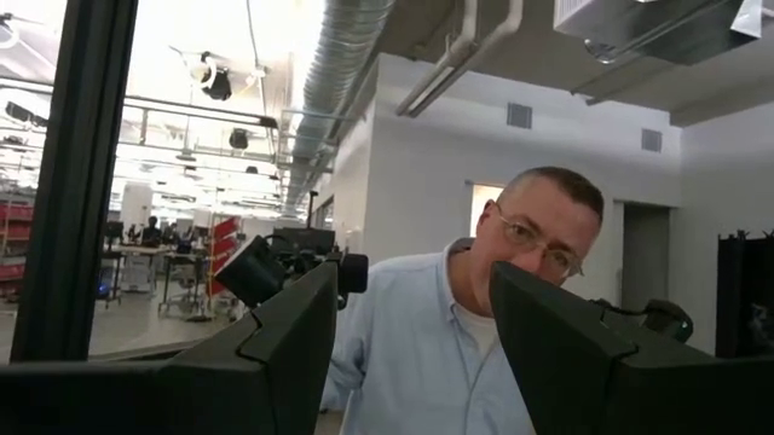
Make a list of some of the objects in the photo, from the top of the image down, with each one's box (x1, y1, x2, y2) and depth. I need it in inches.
metal ceiling unit: [554, 0, 762, 65], 83.3 in
white ceiling pipe: [397, 0, 478, 116], 95.6 in
white ceiling pipe: [409, 0, 524, 117], 86.0 in
silver ventilation duct: [283, 0, 394, 215], 98.2 in
black stage light: [201, 52, 232, 100], 171.6 in
gray air vent: [507, 103, 532, 129], 166.1 in
black stage light: [229, 128, 248, 150], 211.0 in
gray air vent: [641, 129, 663, 153], 183.7 in
wooden desk: [158, 251, 207, 313], 181.1 in

